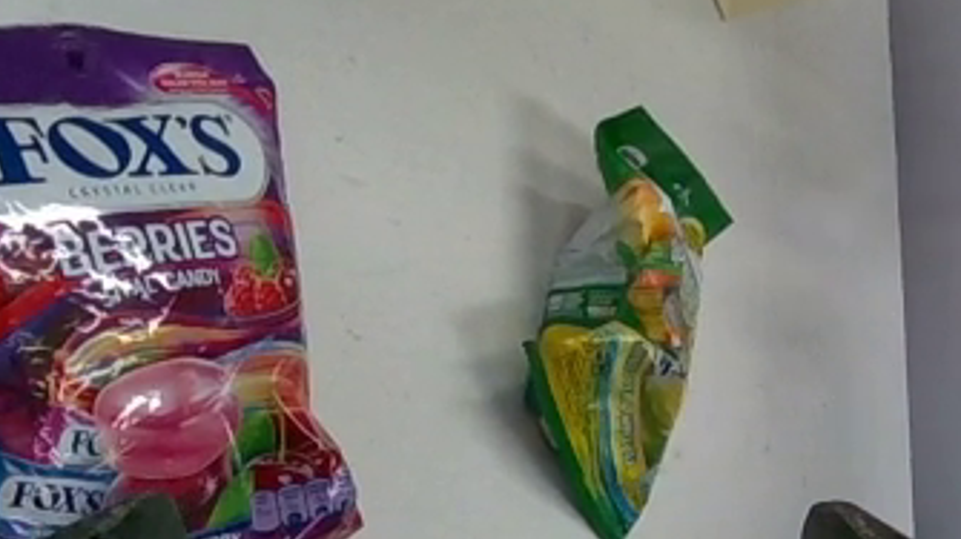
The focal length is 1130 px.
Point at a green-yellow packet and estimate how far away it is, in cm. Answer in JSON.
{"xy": [615, 342], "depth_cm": 42.8}
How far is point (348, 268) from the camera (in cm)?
39.3
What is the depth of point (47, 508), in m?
0.269
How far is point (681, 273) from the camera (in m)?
0.469
